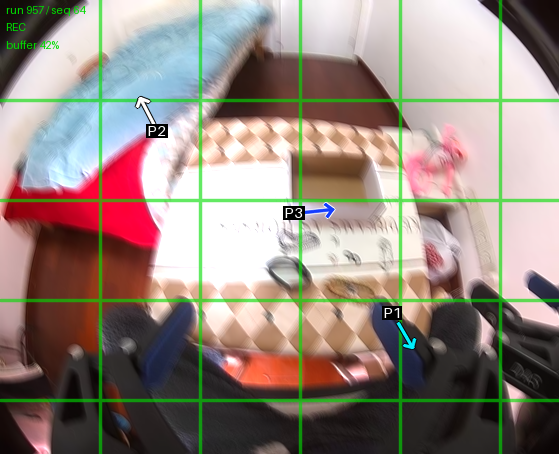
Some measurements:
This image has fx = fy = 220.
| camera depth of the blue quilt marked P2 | 40 centimetres |
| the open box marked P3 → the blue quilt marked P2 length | 58 centimetres |
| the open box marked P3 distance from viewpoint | 38 centimetres |
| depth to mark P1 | 7 centimetres |
